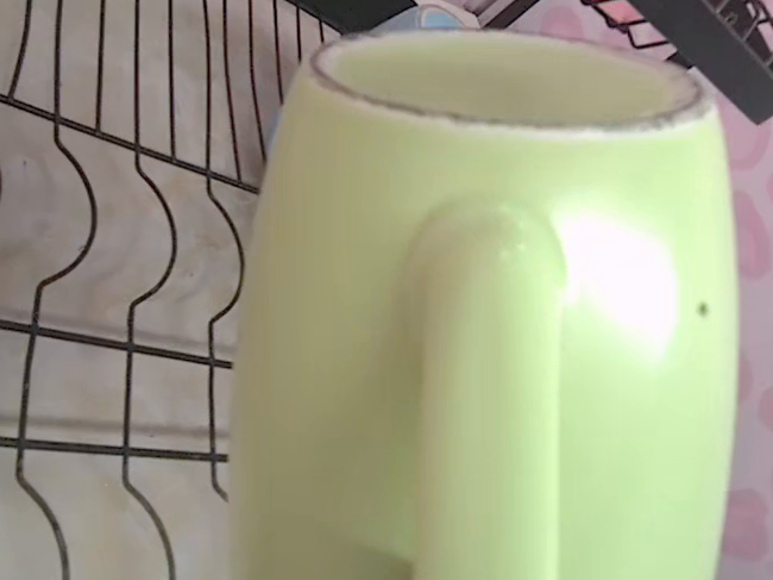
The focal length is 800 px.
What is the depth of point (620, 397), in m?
0.09
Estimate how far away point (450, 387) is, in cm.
7.8
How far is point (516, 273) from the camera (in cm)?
8.1
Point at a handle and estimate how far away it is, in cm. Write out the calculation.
Pixel: (484, 261)
Edge pixels: (416, 547), (558, 548)
Size in the image = sqrt((558 - 416)**2 + (548 - 547)**2) = 142 px
Real size ~ 1.3 cm
Depth = focal length * real size / size in the image = 800 * 1.3 / 142 = 7.3 cm
